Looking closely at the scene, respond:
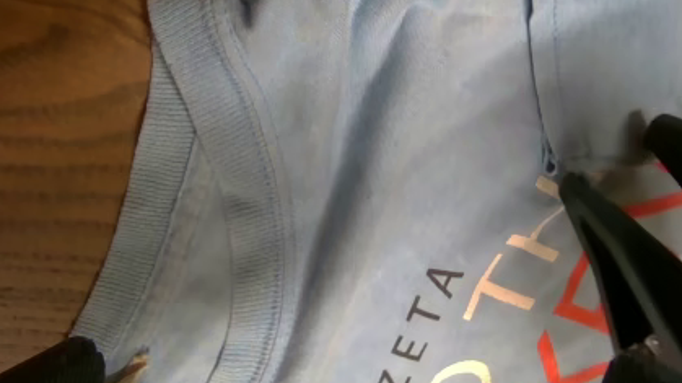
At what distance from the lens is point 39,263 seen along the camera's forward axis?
0.160 meters

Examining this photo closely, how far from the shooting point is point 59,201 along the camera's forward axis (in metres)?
0.157

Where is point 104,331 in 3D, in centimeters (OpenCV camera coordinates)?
(-7.5, 4.4, 17.1)

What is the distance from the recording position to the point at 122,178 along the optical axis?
16.0 cm

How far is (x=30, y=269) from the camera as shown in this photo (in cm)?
16.0

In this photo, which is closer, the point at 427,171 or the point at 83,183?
the point at 83,183

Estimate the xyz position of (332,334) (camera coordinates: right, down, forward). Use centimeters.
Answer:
(-0.3, 5.3, 19.6)

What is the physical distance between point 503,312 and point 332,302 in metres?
0.076

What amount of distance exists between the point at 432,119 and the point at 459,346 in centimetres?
9.6

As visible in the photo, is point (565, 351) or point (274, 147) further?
point (565, 351)

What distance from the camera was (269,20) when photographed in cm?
15.8

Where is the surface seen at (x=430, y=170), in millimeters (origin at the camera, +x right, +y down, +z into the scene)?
(32, -8, 189)

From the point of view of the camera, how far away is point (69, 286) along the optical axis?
0.165m

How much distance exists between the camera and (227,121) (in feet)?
0.536

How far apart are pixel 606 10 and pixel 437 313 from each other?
0.424 ft

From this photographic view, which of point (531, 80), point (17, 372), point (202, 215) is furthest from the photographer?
point (531, 80)

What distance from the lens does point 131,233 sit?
0.165 metres

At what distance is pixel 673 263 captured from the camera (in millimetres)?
152

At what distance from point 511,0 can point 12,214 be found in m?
0.172

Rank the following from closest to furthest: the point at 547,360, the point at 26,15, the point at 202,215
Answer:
1. the point at 26,15
2. the point at 202,215
3. the point at 547,360

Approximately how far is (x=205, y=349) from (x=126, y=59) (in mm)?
98

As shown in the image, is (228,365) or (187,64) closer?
(187,64)

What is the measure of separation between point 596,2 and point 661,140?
5.7cm
